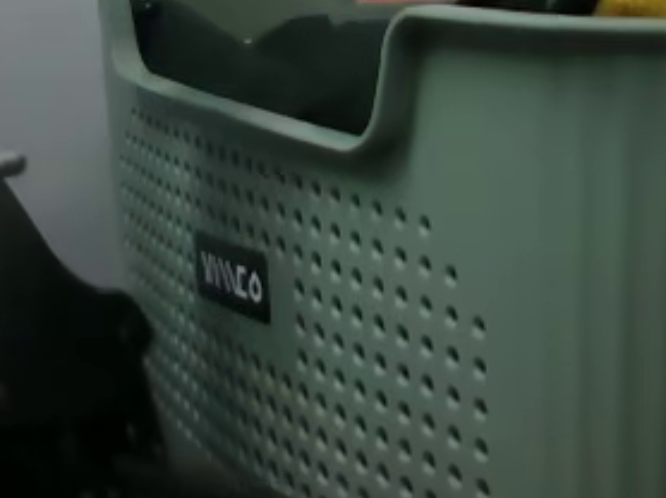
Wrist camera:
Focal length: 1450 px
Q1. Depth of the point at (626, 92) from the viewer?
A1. 294 mm.

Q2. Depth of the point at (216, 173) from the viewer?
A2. 453 mm.

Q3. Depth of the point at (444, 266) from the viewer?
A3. 346 mm.

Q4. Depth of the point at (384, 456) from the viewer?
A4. 387 mm.

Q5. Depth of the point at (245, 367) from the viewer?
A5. 454 mm.

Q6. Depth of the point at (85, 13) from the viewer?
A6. 753 mm.

